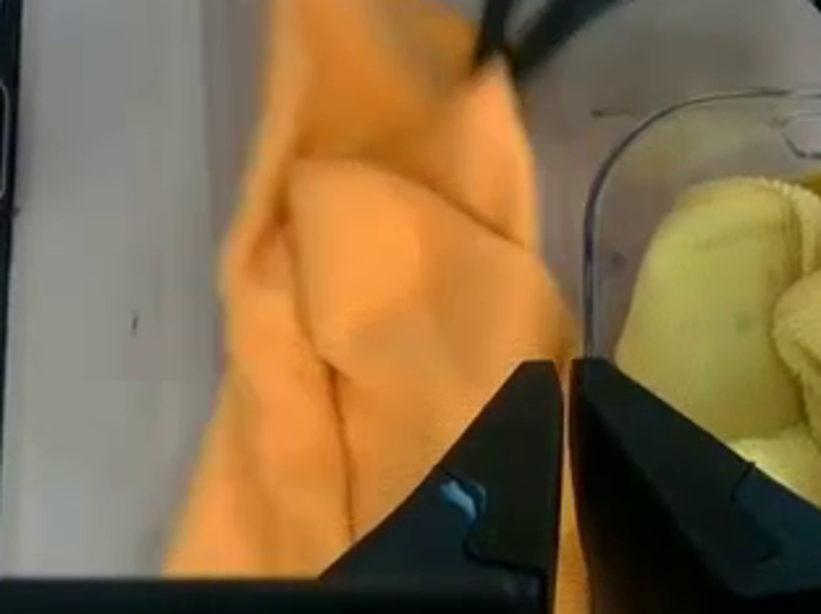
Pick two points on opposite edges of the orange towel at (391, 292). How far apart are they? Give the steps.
Physical size ≈ 10.9 cm
Opposite edges: (223, 262), (571, 325)
Apparent size = √((571 − 223)² + (325 − 262)²) = 354 px
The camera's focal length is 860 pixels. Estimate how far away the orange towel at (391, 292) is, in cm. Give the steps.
Distance = focal length × physical size ÷ apparent size = 860 × 10.9 ÷ 354 = 26.5 cm
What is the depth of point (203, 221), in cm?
28.4
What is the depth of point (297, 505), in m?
0.250
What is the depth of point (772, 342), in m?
0.211
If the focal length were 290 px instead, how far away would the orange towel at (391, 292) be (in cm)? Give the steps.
Distance = focal length × physical size ÷ apparent size = 290 × 10.9 ÷ 354 = 8.9 cm
